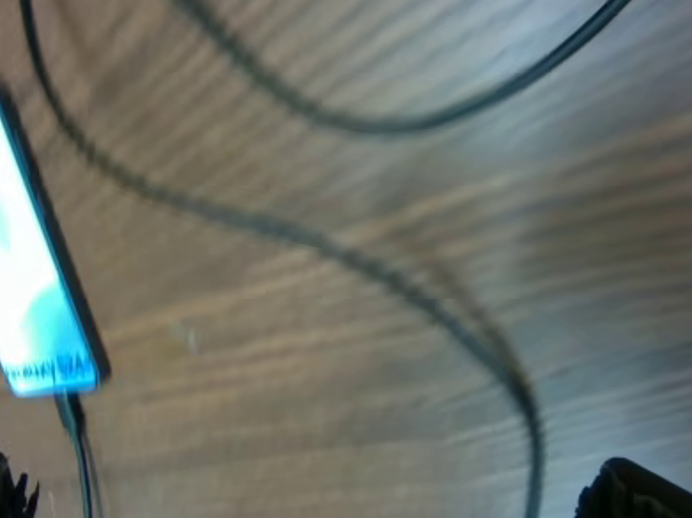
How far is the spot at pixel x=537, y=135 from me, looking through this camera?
Its depth is about 191 millimeters.

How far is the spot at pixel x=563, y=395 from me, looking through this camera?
Its depth is about 210 millimeters.

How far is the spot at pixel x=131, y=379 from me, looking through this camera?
Its depth is about 285 millimeters.

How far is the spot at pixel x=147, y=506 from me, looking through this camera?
Its depth is about 307 millimeters.

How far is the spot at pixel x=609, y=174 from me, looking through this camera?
Its depth is about 186 millimeters.

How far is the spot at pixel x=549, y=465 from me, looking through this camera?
Its depth is about 219 millimeters.

